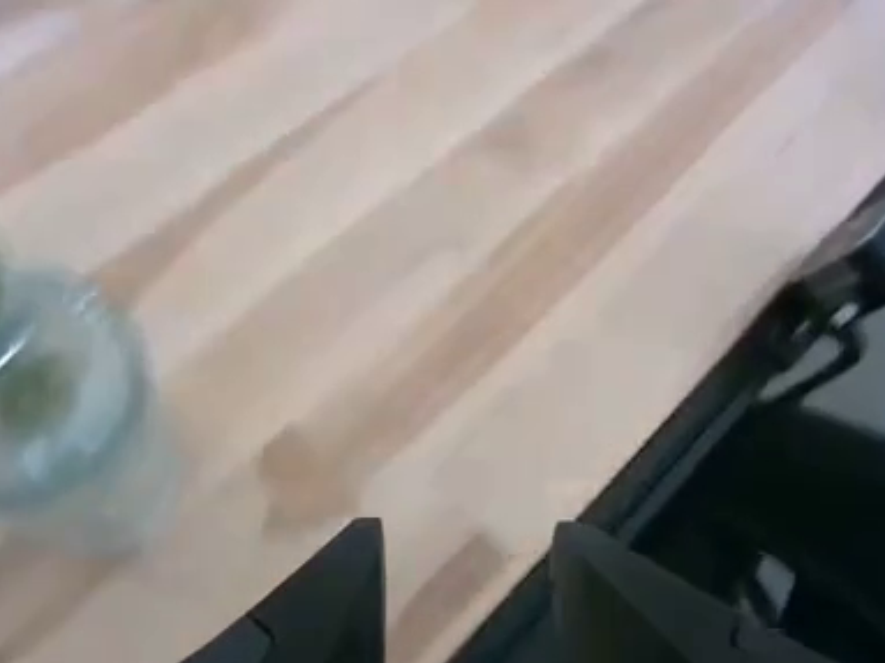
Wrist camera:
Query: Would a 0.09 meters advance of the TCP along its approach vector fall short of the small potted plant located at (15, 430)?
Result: No
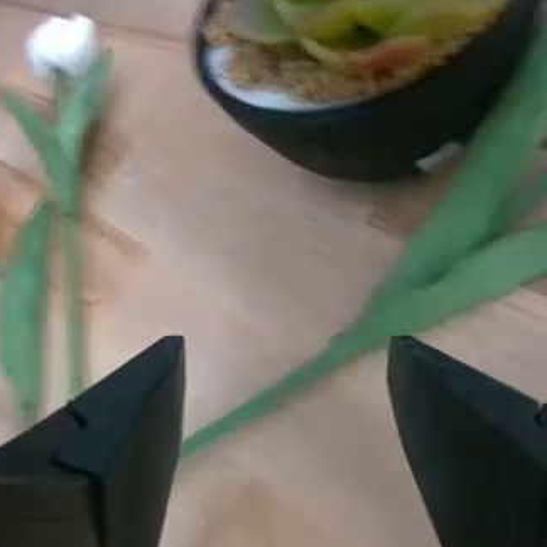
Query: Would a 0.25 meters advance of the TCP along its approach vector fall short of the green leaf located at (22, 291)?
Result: No
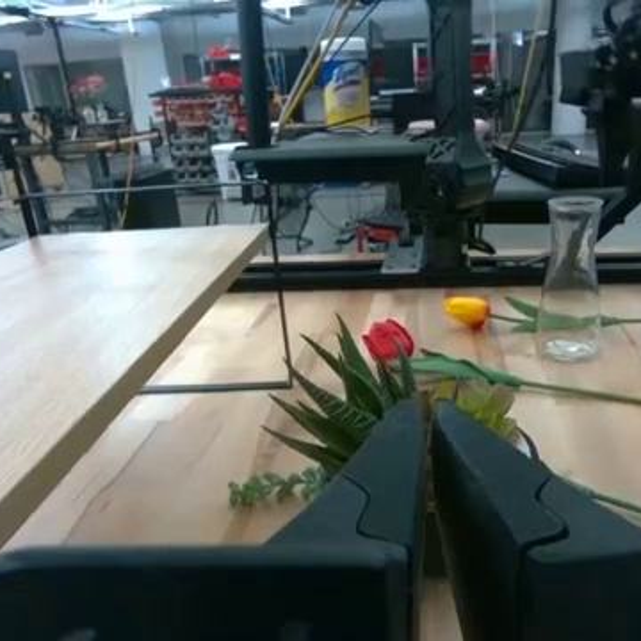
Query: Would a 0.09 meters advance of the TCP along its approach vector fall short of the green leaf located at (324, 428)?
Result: Yes
